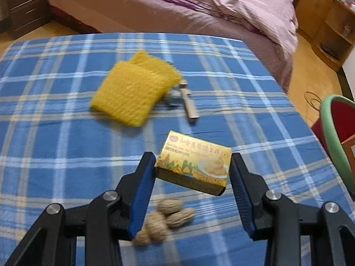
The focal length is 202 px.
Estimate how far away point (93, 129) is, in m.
0.22
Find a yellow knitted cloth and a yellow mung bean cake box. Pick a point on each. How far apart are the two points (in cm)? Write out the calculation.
Yellow knitted cloth: at (135, 92), depth ~ 23.9 cm
Yellow mung bean cake box: at (194, 167), depth ~ 10.6 cm
Gap across the image ~ 8.7 cm
Depth gap = 23.9 - 10.6 = 13.3 cm
Straight-line distance = sqrt(gap across the image**2 + depth gap**2) = sqrt(8.7**2 + 13.3**2) = 15.9 cm
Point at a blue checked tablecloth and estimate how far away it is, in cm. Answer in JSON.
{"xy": [33, 138], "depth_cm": 18.4}
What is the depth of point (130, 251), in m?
0.14
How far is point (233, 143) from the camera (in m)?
0.25
